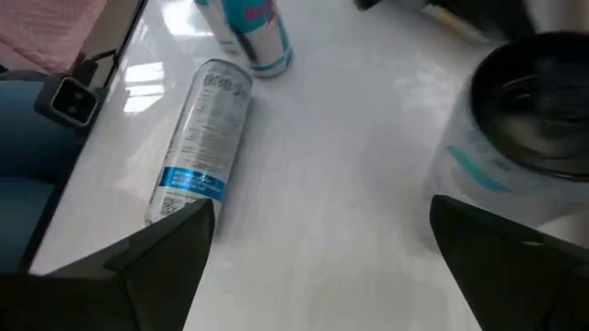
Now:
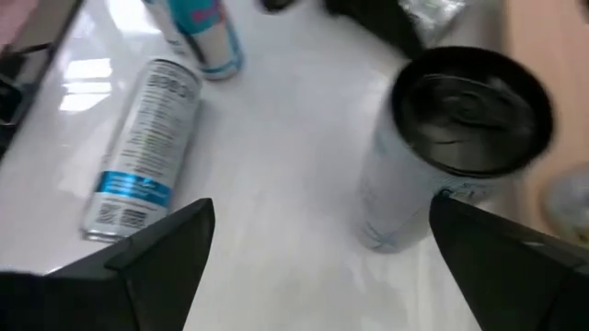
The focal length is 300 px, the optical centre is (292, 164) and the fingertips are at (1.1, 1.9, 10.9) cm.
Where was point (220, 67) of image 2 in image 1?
[271, 64]
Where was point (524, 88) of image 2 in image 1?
out of view
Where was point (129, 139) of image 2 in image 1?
[187, 136]
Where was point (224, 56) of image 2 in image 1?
[275, 53]
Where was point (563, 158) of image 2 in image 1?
out of view
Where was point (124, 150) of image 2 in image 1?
[183, 147]
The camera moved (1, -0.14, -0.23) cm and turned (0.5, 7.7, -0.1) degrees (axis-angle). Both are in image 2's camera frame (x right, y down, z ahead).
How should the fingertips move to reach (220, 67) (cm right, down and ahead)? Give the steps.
In image 1: (271, 64)
Lens distortion: small
With the camera's turn undone = (271, 64) rotated by (-0.5, -7.7, 0.1) degrees = (230, 65)
Disparity in x = 230 - 220 = 10 px
Pixels from centre = 230 - 292 = -62 px
Depth = (focal length × move right - pixels from centre × move ahead) / disparity = (300 × 1 - (-62) × (-0.23)) / 10 = (300 - 14.26) / 10 = 285.74 / 10 = 28.6 cm
Right of the camera = (x - centre x) × depth / focal length = (220 - 292) × 28.6 / 300 = -6.9 cm
Down from the camera = (y - centre y) × depth / focal length = (67 - 164) × 28.6 / 300 = -9.2 cm
Offset = (right, down, depth) - fingertips = (-6.9, -9.2, 28.6) - (1.1, 1.9, 10.9) = (-8.0, -11.1, 17.7) cm
Between the fingers? no
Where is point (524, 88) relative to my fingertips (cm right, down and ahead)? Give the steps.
In image 1: out of view, so can't triangulate
Depth by eye ≈ 10.2 cm
Right of the camera = (x - centre x) × depth / focal length = (524 - 292) × 10.2 / 300 = 7.9 cm
Down from the camera = (y - centre y) × depth / focal length = (88 - 164) × 10.2 / 300 = -2.6 cm
Offset = (right, down, depth) - fingertips = (7.9, -2.6, 10.2) - (1.1, 1.9, 10.9) = (6.8, -4.5, -0.7) cm
Between the fingers? no
